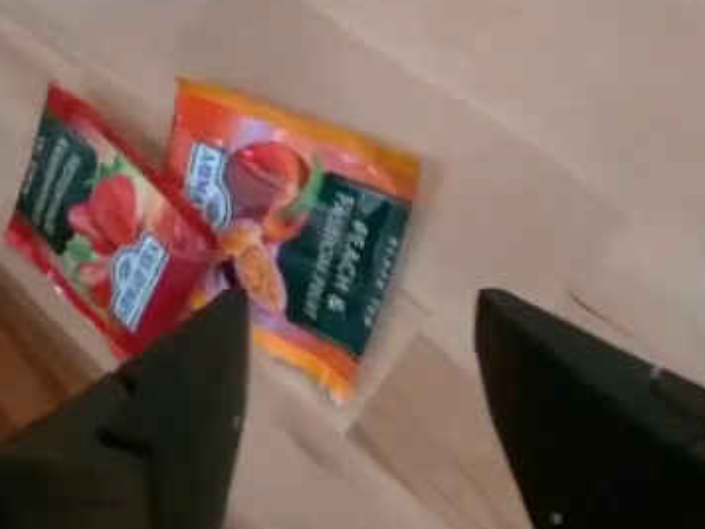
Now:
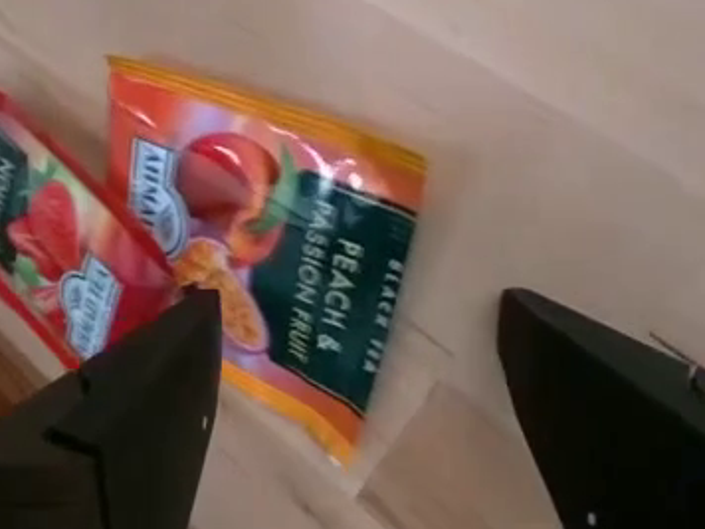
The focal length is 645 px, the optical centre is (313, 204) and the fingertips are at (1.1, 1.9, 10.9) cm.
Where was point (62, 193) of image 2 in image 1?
[125, 182]
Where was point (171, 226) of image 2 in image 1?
[217, 211]
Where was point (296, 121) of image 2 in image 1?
[324, 134]
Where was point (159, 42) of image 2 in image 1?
[220, 69]
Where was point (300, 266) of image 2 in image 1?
[321, 242]
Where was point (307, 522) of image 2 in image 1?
[303, 457]
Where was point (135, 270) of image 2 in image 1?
[183, 245]
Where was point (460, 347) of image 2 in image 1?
[435, 308]
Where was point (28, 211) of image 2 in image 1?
[91, 197]
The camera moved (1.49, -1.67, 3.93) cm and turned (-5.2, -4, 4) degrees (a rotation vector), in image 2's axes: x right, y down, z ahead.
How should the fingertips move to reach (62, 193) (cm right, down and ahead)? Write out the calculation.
In image 1: (125, 182)
Lens distortion: small
Without the rotation = (125, 182) rotated by (5.2, 4, -4) degrees = (169, 136)
Parallax in x = 169 − 62 = 107 px
Pixels from centre = 169 − 313 = -144 px
Depth = (focal length × move right − pixels from centre × move ahead) ÷ parallax = (645 × 1.49 − (-144) × 3.93) ÷ 107 = (961.05 − (-565.92)) ÷ 107 = 1526.97 ÷ 107 = 14.3 cm
Right of the camera = (x − centre x) × depth ÷ focal length = (62 − 313) × 14.3 ÷ 645 = -5.6 cm
Down from the camera = (y − centre y) × depth ÷ focal length = (193 − 204) × 14.3 ÷ 645 = -0.2 cm
From the fingertips = (right, down, depth) − fingertips = (-5.6, -0.2, 14.3) − (1.1, 1.9, 10.9) = (-6.7, -2.1, 3.4) cm
Between the fingers? no
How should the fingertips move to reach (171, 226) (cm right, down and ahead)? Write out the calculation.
In image 1: (217, 211)
Lens distortion: small
Without the rotation = (217, 211) rotated by (5.2, 4, -4) degrees = (261, 158)
Parallax in x = 261 − 171 = 90 px
Pixels from centre = 261 − 313 = -52 px
Depth = (focal length × move right − pixels from centre × move ahead) ÷ parallax = (645 × 1.49 − (-52) × 3.93) ÷ 90 = (961.05 − (-204.36)) ÷ 90 = 1165.41 ÷ 90 = 12.9 cm
Right of the camera = (x − centre x) × depth ÷ focal length = (171 − 313) × 12.9 ÷ 645 = -2.8 cm
Down from the camera = (y − centre y) × depth ÷ focal length = (226 − 204) × 12.9 ÷ 645 = 0.4 cm
From the fingertips = (right, down, depth) − fingertips = (-2.8, 0.4, 12.9) − (1.1, 1.9, 10.9) = (-3.9, -1.5, 2.0) cm
Between the fingers? no
